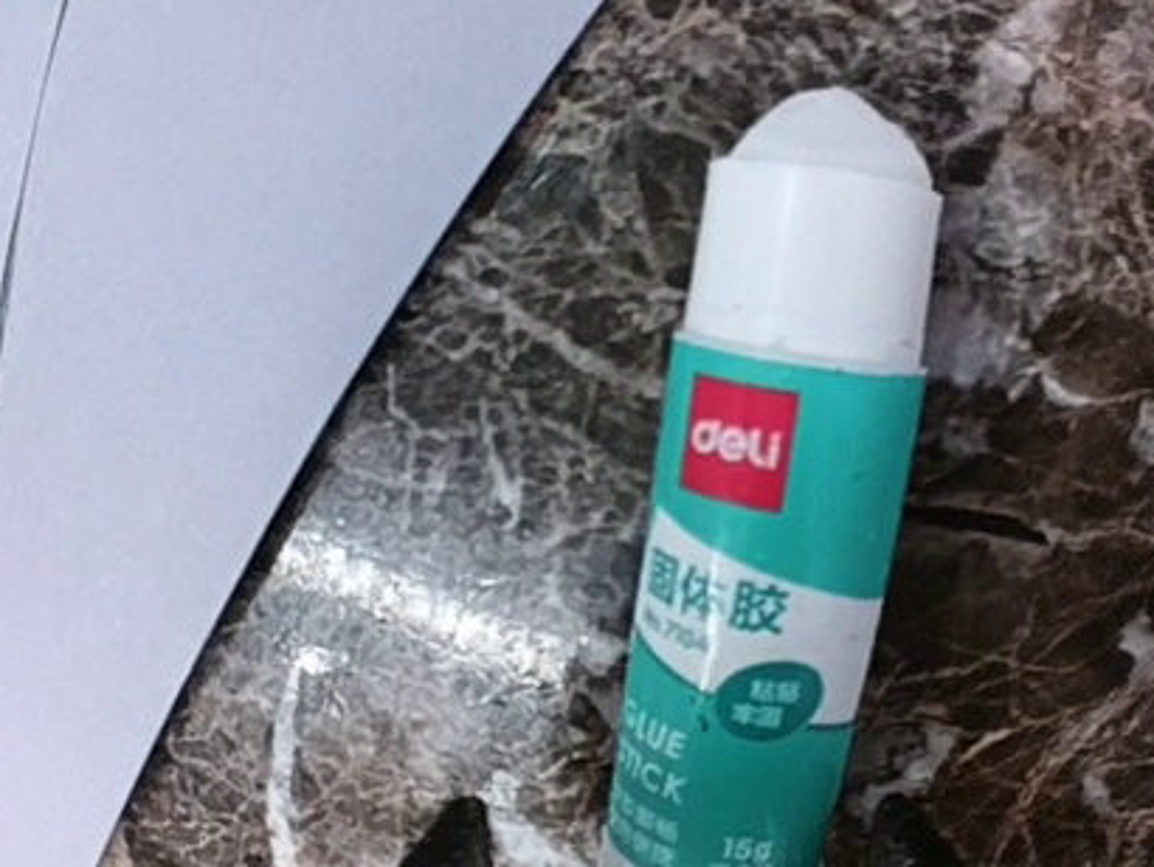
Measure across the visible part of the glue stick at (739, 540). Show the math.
Physical size ≈ 2.1 cm
Endpoints: (647, 527), (890, 562)
Size in the image = √((890 - 647)² + (562 - 527)²) = 246 px
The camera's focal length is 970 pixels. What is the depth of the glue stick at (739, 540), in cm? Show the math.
Distance from the camera = focal length × physical size / size in the image = 970 × 2.1 / 246 = 8.3 cm
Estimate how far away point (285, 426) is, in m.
0.111
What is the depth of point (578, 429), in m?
0.104
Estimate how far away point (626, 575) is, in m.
0.105
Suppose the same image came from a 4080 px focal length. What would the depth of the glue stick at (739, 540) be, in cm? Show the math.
Distance from the camera = focal length × physical size / size in the image = 4080 × 2.1 / 246 = 34.8 cm
